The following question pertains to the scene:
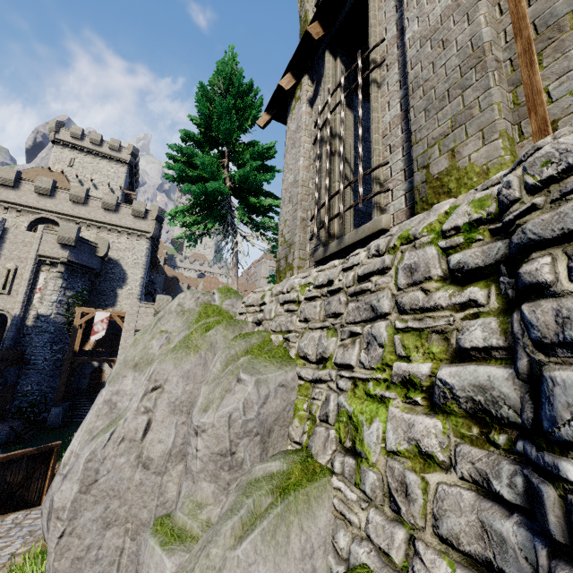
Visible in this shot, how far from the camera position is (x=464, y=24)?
3084mm

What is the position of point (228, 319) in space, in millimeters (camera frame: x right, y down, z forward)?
(-1216, 688, 6031)

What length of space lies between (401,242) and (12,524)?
12.3m

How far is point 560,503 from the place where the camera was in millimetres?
1229

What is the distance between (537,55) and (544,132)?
0.80 m

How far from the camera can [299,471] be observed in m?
2.95

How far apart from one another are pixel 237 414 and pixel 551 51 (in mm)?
4679

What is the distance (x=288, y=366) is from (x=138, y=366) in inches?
220

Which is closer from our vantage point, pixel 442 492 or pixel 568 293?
pixel 568 293

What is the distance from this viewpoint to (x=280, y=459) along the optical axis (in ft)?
10.1

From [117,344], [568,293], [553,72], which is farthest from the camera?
[117,344]

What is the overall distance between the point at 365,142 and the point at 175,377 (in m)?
8.76

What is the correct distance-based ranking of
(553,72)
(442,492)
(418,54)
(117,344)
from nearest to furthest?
(442,492)
(553,72)
(418,54)
(117,344)

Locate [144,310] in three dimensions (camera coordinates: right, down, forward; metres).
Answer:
(-13.30, 2.22, 26.84)

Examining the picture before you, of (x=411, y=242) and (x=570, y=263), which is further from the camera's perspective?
(x=411, y=242)

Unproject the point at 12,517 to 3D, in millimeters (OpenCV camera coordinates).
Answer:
(-8040, 6803, 8422)

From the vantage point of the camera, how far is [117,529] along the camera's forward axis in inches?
143

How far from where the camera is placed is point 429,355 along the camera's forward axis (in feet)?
7.51

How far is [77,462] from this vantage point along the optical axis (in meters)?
3.84

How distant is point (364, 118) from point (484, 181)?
27.0 ft

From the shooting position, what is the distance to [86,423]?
6.77 m

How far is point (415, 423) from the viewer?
7.04ft

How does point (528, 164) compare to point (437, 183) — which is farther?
point (437, 183)
